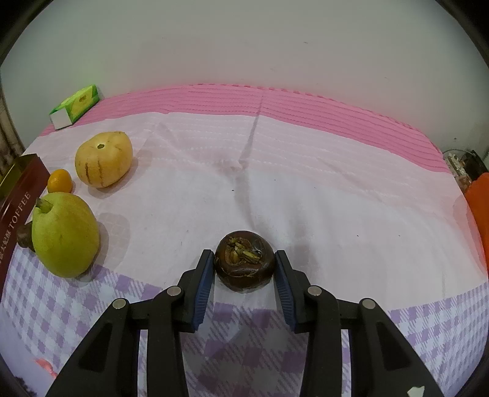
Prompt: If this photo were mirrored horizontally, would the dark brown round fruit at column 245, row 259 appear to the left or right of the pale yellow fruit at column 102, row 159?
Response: left

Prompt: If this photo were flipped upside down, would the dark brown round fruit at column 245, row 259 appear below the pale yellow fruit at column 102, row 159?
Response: no

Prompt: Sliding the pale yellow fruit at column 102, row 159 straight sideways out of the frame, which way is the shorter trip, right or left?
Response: left

